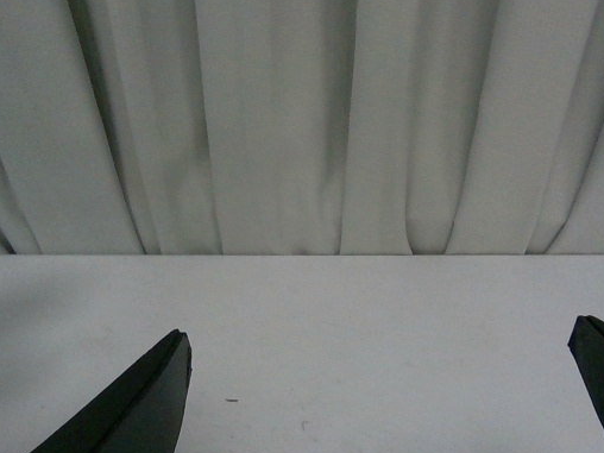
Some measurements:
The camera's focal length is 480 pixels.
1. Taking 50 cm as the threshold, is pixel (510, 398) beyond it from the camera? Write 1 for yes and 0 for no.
0
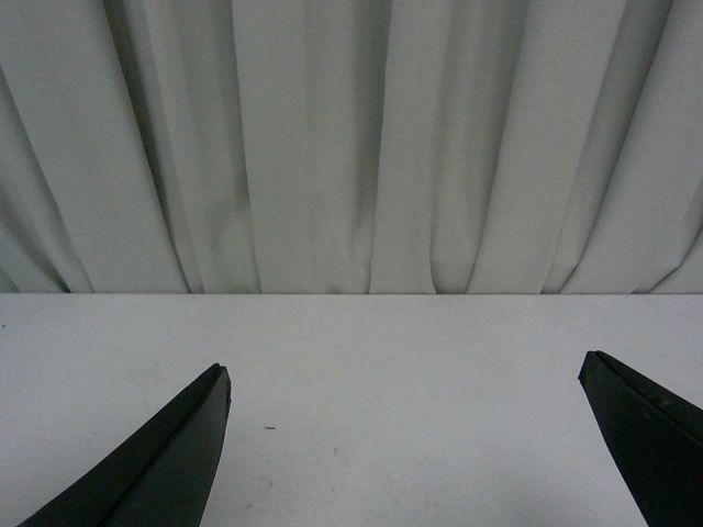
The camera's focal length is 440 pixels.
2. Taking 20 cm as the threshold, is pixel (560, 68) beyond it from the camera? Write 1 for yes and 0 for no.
1
